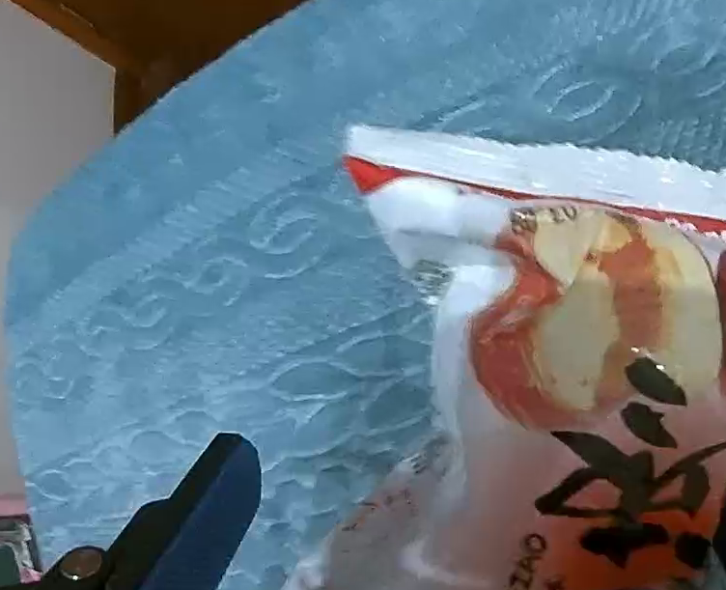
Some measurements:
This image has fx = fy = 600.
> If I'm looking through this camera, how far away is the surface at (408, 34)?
16.0 cm
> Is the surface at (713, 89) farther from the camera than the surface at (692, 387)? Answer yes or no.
yes
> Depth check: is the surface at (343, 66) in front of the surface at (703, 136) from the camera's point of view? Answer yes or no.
no
